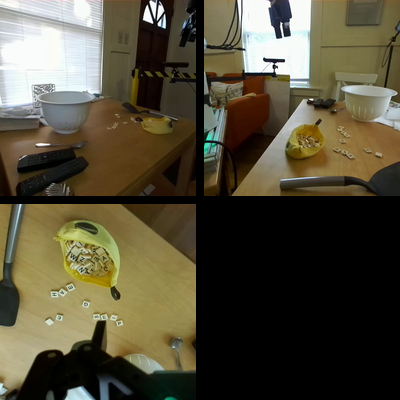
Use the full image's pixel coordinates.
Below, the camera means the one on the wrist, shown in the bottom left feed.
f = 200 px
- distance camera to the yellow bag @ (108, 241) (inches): 18
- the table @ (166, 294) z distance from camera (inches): 23
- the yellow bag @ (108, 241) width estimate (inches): 6
